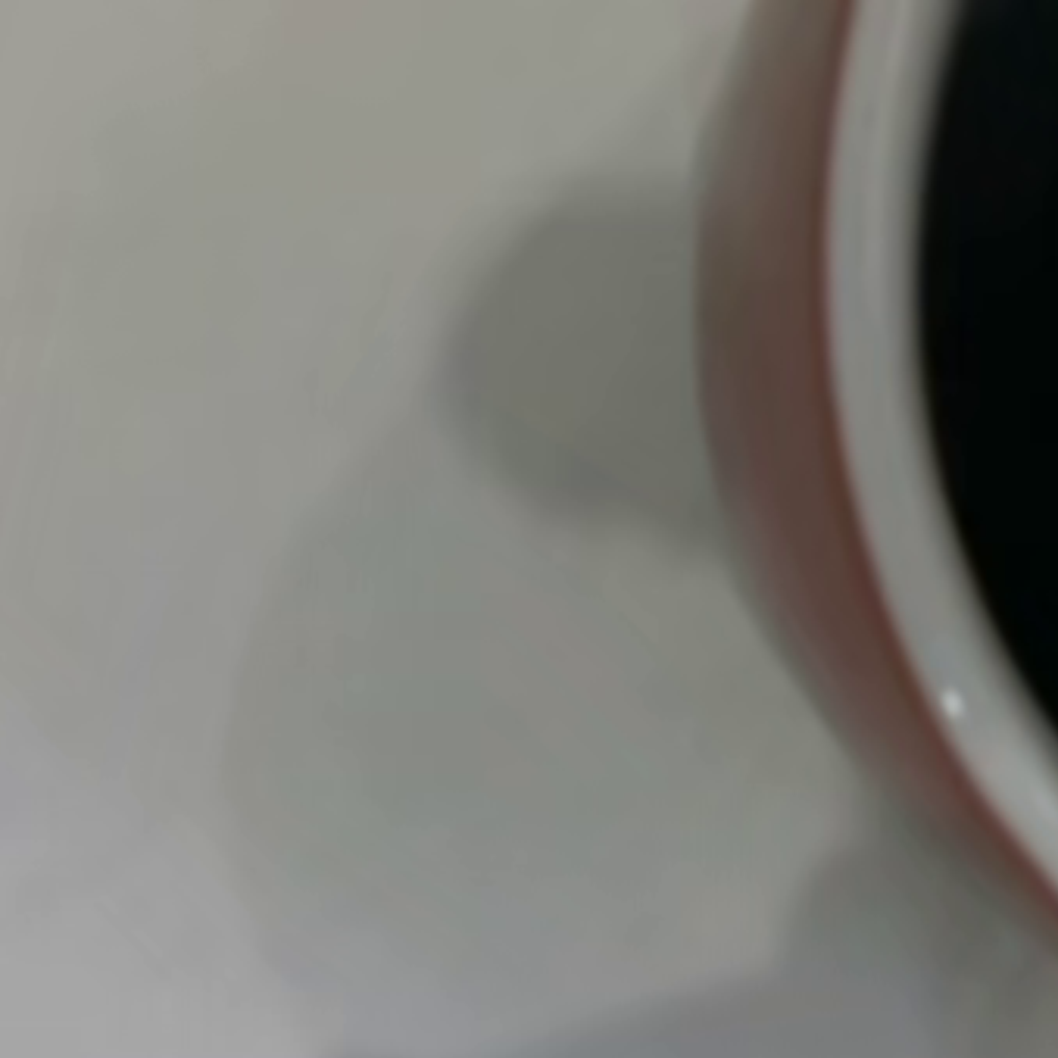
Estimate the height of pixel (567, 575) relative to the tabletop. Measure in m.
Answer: 0.000 meters
